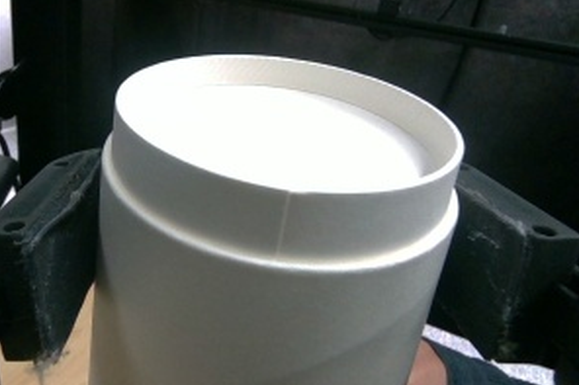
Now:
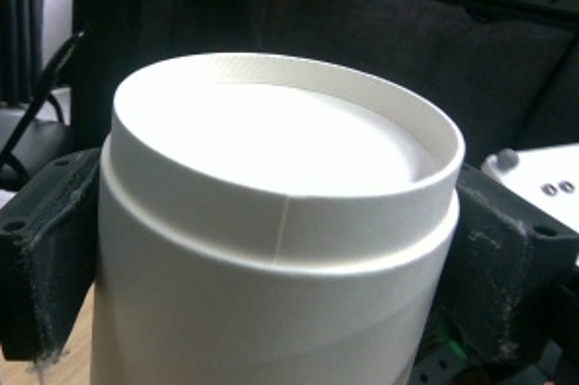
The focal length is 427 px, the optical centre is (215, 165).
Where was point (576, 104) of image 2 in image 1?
[473, 109]
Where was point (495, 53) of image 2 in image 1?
[401, 67]
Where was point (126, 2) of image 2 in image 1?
[64, 38]
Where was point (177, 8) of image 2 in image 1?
[116, 41]
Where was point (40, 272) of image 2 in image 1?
on the gripper
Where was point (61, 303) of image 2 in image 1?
on the gripper
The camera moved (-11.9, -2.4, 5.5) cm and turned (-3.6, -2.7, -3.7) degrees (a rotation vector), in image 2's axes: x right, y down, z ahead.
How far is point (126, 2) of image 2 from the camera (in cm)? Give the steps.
In image 1: (64, 38)
Lens distortion: small
Without the rotation = (64, 38) rotated by (3.6, 2.7, 3.7) degrees = (93, 1)
Shift in x = 93 - 126 = -33 px
Pixels from centre = 93 - 215 = -122 px
Depth = (focal length × move right - pixels from centre × move ahead) / shift = (427 × (-11.9) - (-122) × 5.5) / (-33) = (-5081.3 - (-671)) / (-33) = -4410.3 / (-33) = 133.6 cm
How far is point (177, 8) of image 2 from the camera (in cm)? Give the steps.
In image 1: (116, 41)
Lens distortion: small
Without the rotation = (116, 41) rotated by (3.6, 2.7, 3.7) degrees = (144, 7)
Shift in x = 144 - 177 = -33 px
Pixels from centre = 144 - 215 = -71 px
Depth = (focal length × move right - pixels from centre × move ahead) / shift = (427 × (-11.9) - (-71) × 5.5) / (-33) = (-5081.3 - (-390.5)) / (-33) = -4690.8 / (-33) = 142.1 cm
